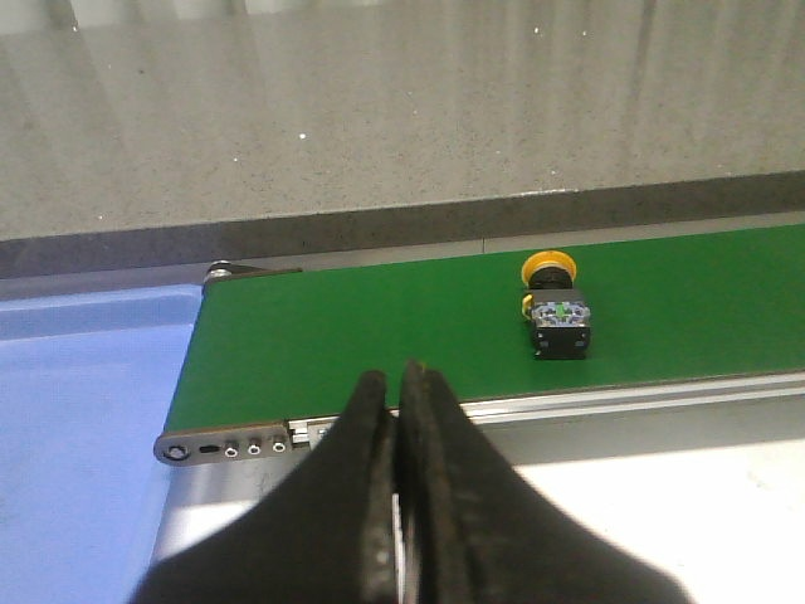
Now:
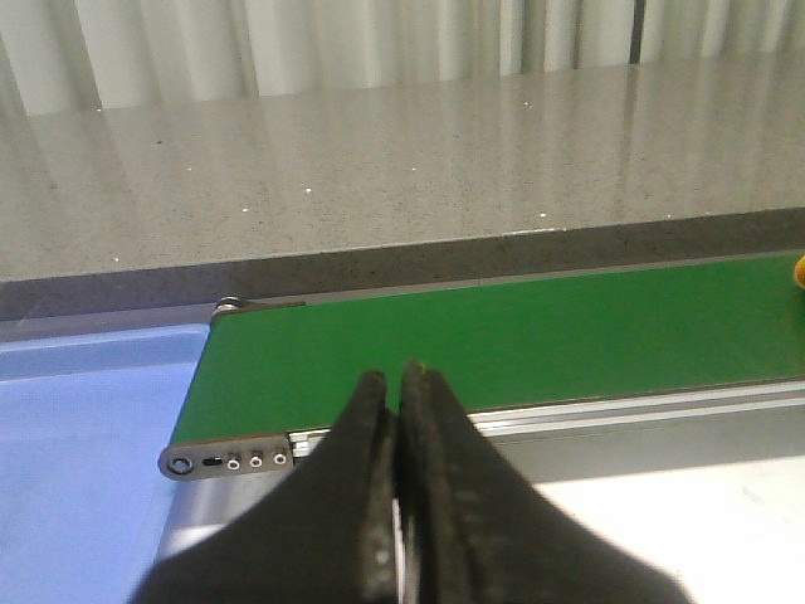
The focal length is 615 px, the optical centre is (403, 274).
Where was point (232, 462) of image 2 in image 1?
[229, 450]
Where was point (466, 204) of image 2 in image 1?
[471, 157]
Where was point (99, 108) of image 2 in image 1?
[75, 27]
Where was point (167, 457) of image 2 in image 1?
[163, 444]
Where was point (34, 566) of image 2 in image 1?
[34, 546]
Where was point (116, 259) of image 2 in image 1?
[100, 217]
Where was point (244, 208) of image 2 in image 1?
[235, 157]
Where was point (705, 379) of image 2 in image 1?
[718, 367]
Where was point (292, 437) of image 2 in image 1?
[291, 424]
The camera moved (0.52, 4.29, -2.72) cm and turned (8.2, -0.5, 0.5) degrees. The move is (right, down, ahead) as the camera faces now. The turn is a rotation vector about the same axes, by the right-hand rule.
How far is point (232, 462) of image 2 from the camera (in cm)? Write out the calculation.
Same point in image 1: (229, 450)
Lens distortion: small
Without the rotation = (229, 450) rotated by (-8.2, 0.5, -0.5) degrees = (228, 551)
Parallax in y = 551 - 462 = 89 px
Pixels from centre = 551 - 274 = 277 px
Depth = (focal length × move down - pixels from centre × move ahead) / parallax = (615 × 4.29 - 277 × (-2.72)) / 89 = (2638.35 - (-753.44)) / 89 = 3391.79 / 89 = 38.1 cm
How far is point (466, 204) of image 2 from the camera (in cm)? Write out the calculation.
Same point in image 1: (471, 157)
Lens distortion: small
Without the rotation = (471, 157) rotated by (-8.2, 0.5, -0.5) degrees = (475, 246)
Parallax in y = 246 - 204 = 42 px
Pixels from centre = 246 - 274 = -28 px
Depth = (focal length × move down - pixels from centre × move ahead) / parallax = (615 × 4.29 - (-28) × (-2.72)) / 42 = (2638.35 - 76.16) / 42 = 2562.19 / 42 = 61.0 cm
